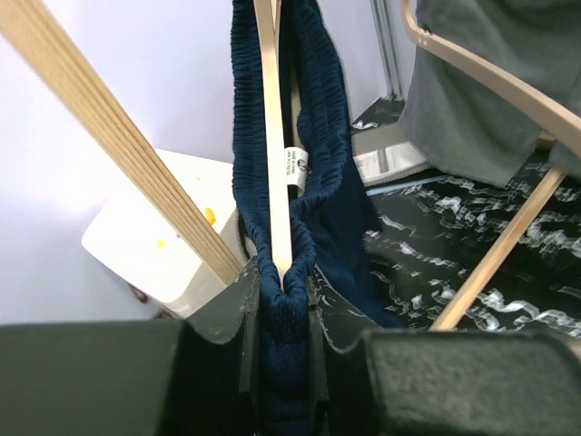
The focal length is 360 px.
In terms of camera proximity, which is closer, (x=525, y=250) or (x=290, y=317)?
(x=290, y=317)

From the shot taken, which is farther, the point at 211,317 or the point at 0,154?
the point at 0,154

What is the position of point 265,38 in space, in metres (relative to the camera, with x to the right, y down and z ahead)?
(-0.012, -0.081, 0.156)

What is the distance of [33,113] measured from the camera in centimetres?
48.6

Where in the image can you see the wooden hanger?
[272,136]

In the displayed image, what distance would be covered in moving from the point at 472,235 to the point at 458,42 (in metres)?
0.303

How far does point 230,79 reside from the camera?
2.175 ft

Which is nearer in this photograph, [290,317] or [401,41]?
[290,317]

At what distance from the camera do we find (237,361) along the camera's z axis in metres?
0.067

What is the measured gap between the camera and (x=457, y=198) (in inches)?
25.72

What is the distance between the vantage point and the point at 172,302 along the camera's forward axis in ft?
1.329

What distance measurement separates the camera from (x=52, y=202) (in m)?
0.544

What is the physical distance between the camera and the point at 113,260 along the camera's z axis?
1.616 feet

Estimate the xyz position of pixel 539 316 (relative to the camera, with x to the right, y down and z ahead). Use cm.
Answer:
(33.9, 13.0, 47.8)

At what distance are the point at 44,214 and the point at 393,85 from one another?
85.7cm

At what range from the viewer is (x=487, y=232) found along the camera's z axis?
586mm

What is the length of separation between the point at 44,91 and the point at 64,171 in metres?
0.117

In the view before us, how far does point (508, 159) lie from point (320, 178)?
578 mm
